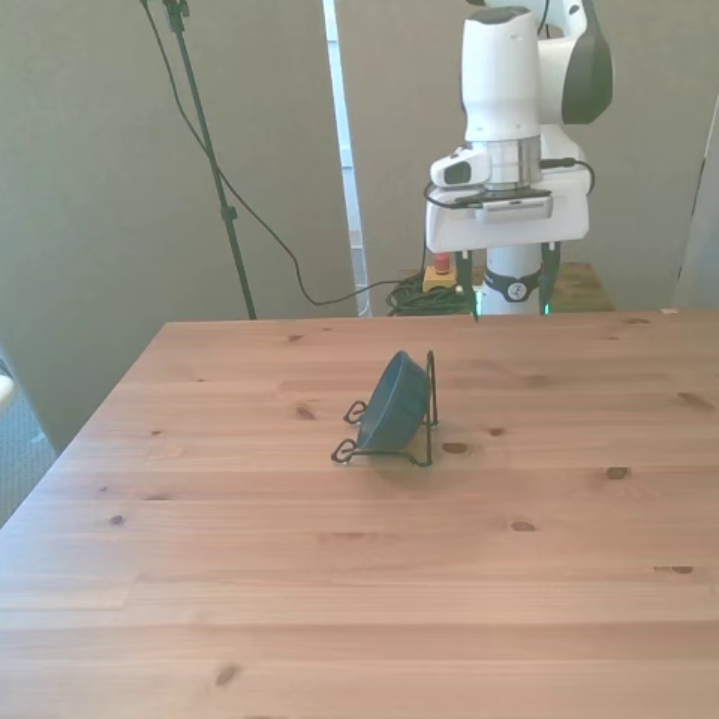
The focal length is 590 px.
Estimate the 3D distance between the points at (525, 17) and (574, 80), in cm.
10.0
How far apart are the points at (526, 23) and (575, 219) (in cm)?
21.7
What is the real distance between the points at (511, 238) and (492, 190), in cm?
6.3
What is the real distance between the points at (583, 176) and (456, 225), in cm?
16.1
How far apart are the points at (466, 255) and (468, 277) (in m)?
0.029
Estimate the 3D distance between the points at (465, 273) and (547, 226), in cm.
11.3
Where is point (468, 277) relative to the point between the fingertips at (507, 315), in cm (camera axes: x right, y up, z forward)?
-5.3, 4.4, -3.5
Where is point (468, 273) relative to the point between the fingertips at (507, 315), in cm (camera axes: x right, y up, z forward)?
-5.4, 4.9, -3.7
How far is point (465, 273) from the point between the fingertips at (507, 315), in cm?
8.4
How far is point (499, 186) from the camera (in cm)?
66.8
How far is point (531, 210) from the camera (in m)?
0.693
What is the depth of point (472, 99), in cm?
63.2
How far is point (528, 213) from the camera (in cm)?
69.5
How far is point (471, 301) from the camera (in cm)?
74.6
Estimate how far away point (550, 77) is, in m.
0.673
